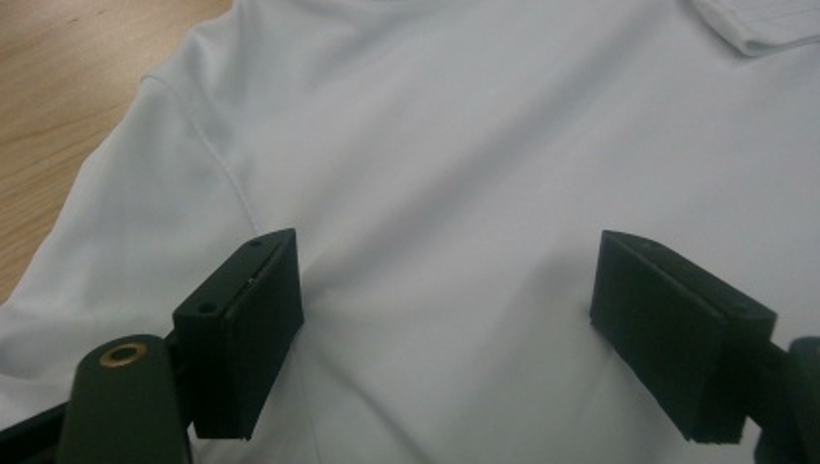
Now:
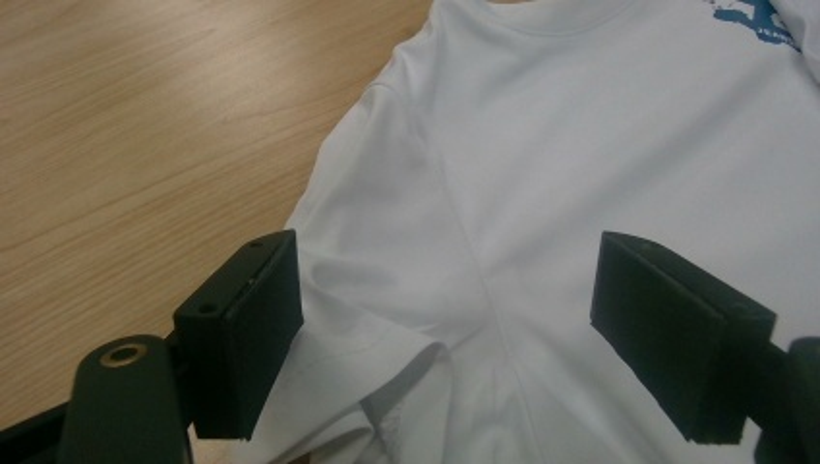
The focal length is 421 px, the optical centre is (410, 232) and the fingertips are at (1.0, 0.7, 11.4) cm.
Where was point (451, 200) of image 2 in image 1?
[252, 213]
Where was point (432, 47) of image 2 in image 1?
[232, 24]
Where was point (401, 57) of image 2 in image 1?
[192, 40]
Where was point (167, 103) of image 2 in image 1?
out of view
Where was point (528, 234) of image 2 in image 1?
[358, 243]
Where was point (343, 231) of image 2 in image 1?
[94, 275]
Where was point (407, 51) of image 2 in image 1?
[202, 33]
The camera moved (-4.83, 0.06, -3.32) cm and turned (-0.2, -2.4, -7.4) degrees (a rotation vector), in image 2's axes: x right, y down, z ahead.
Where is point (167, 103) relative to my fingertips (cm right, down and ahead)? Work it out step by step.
Same point in image 1: out of view, so can't triangulate
Depth by eye ≈ 17.5 cm
Right of the camera = (x − centre x) × depth ÷ focal length = (167 − 410) × 17.5 ÷ 421 = -10.1 cm
Down from the camera = (y − centre y) × depth ÷ focal length = (103 − 232) × 17.5 ÷ 421 = -5.4 cm
Offset = (right, down, depth) − fingertips = (-10.1, -5.4, 17.5) − (1.0, 0.7, 11.4) = (-11.1, -6.1, 6.1) cm
Between the fingers? no
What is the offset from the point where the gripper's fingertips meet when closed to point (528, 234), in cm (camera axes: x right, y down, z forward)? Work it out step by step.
Same point in image 1: (358, 243)
Lens distortion: small
Corrected for the turn = (358, 243) rotated by (0.2, 2.4, 7.4) degrees = (375, 236)
Parallax in x = 375 − 528 = -153 px
Pixels from centre = 375 − 410 = -35 px
Depth = (focal length × move right − pixels from centre × move ahead) ÷ parallax = (421 × (-4.83) − (-35) × (-3.32)) ÷ (-153) = (-2033.43 − 116.2) ÷ (-153) = -2149.63 ÷ (-153) = 14.0 cm
Right of the camera = (x − centre x) × depth ÷ focal length = (528 − 410) × 14.0 ÷ 421 = 3.9 cm
Down from the camera = (y − centre y) × depth ÷ focal length = (234 − 232) × 14.0 ÷ 421 = 0.1 cm
Offset = (right, down, depth) − fingertips = (3.9, 0.1, 14.0) − (1.0, 0.7, 11.4) = (2.9, -0.6, 2.6) cm
Between the fingers? no
